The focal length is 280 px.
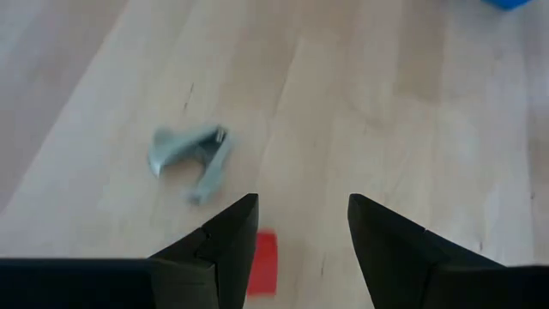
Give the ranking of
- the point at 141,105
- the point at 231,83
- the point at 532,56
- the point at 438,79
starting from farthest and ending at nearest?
the point at 532,56 > the point at 438,79 > the point at 231,83 > the point at 141,105

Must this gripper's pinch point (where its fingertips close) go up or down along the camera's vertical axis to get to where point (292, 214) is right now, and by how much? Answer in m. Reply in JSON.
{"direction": "down", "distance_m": 0.023}

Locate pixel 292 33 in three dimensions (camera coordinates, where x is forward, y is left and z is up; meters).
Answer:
(0.255, -0.015, 0.113)

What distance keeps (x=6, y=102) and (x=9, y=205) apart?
0.235 ft

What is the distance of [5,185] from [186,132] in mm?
114

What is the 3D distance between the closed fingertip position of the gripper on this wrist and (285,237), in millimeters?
97

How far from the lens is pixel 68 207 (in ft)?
0.578

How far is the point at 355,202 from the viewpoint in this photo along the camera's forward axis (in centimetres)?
9.8

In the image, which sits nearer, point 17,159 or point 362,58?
point 17,159

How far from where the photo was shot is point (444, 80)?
0.904ft

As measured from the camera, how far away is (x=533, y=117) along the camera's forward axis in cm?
28.6

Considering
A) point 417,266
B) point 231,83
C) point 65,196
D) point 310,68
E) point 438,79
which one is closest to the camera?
point 417,266

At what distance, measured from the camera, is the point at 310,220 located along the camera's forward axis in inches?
8.10

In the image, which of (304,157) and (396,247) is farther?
(304,157)

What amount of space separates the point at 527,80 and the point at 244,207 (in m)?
0.368

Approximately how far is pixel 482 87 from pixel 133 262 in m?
0.349

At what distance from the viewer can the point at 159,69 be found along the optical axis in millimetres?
217

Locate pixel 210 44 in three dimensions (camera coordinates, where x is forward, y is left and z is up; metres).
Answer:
(0.234, 0.056, 0.095)

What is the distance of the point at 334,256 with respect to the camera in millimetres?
201

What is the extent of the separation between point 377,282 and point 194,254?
5.4 centimetres

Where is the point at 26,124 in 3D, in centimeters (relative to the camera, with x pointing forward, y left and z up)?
(18.6, 17.0, 2.2)

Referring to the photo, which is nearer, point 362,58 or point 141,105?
point 141,105

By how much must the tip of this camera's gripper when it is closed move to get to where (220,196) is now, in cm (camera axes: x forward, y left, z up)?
(8.8, 5.1, -0.9)

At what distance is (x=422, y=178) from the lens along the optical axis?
0.236 meters

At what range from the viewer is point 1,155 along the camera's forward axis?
17.7cm

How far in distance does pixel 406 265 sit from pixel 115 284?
0.199ft

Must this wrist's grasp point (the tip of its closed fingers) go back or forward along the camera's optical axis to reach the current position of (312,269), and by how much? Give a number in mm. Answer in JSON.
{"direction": "forward", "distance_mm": 86}
